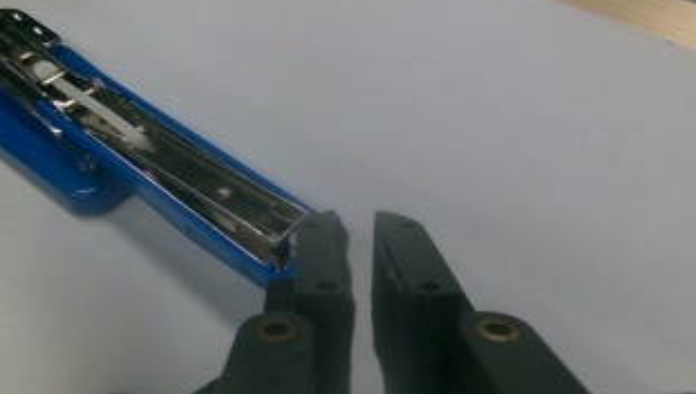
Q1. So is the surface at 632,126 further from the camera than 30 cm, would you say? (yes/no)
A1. no

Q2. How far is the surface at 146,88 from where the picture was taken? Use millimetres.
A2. around 218 mm

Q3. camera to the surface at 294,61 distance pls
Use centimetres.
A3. around 23.9 cm

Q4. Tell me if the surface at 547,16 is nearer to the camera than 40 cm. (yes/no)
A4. yes

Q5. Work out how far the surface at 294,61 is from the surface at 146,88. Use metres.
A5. around 0.071 m

